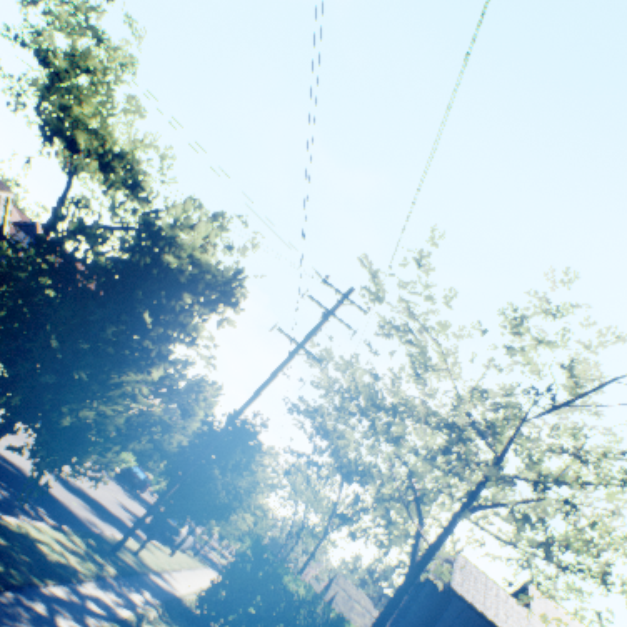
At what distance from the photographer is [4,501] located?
12089 mm

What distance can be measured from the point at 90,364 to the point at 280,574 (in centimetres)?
1202

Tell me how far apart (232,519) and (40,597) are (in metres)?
18.1

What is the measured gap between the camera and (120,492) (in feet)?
109

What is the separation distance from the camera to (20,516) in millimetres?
12021

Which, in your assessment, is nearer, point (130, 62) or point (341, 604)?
point (130, 62)

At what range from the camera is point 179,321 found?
26.3 ft

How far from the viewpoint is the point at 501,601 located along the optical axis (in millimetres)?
27267

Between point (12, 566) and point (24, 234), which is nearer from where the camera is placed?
point (12, 566)

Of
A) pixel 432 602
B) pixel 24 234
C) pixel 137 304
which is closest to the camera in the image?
pixel 137 304

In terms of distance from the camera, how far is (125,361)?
8.00 m

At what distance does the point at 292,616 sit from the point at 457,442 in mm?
8724

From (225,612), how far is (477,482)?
31.6 feet

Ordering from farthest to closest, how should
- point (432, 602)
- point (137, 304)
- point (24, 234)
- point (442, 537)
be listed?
1. point (24, 234)
2. point (432, 602)
3. point (442, 537)
4. point (137, 304)

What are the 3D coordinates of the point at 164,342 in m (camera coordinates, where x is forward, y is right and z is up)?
(8.75, -2.46, -0.54)

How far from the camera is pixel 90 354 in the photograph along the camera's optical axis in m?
7.50

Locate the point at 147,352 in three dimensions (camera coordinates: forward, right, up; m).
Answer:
(8.20, -2.57, -0.66)

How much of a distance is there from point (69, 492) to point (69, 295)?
1501cm

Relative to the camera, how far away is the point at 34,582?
8593mm

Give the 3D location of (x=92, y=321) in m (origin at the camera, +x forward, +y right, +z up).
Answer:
(7.27, -3.00, -0.15)

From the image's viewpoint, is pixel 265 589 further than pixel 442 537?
No

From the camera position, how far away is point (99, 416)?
8.55 metres

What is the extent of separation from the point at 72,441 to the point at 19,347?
2.12 m
